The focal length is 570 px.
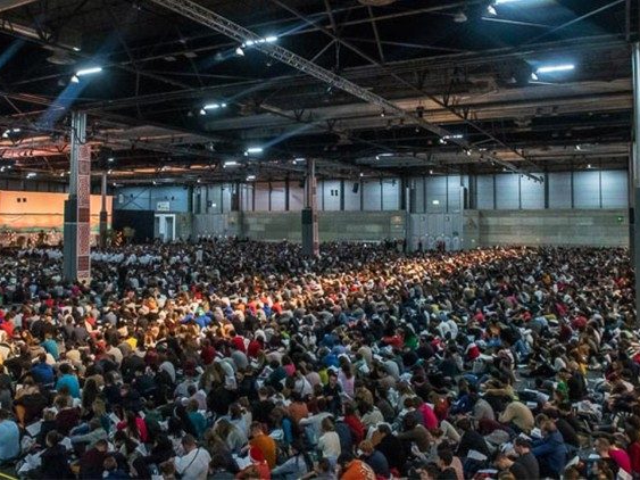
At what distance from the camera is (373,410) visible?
834 cm

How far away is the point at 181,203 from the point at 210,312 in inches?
1940

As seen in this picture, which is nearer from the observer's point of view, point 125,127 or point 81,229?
point 81,229

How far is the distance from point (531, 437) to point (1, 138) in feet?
104

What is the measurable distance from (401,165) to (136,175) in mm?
24541

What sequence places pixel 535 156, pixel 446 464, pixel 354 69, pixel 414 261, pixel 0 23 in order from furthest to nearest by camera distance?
pixel 535 156
pixel 414 261
pixel 354 69
pixel 0 23
pixel 446 464

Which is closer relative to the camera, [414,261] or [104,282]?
[104,282]

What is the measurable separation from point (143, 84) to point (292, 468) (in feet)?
51.2

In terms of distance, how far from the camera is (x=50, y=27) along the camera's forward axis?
46.8 ft

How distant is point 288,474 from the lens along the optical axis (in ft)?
23.6

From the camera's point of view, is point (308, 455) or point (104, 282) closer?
point (308, 455)

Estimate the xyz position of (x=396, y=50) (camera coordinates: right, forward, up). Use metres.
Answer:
(2.03, 15.31, 5.06)

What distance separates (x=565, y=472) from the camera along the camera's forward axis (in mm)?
6335

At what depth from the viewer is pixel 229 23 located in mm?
11976

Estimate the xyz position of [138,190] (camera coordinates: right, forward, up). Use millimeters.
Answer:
(-20799, 63853, 5653)

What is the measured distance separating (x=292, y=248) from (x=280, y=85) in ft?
85.6

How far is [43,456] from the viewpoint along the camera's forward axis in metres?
6.80

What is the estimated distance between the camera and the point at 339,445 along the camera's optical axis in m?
7.21

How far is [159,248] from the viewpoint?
41332 mm

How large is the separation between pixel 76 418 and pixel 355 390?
4.32 meters

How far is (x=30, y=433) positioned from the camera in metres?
7.93

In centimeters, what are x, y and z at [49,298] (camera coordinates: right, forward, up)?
(-885, 1811, -192)

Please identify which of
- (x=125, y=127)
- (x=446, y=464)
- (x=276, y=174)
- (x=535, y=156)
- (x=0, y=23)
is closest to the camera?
(x=446, y=464)
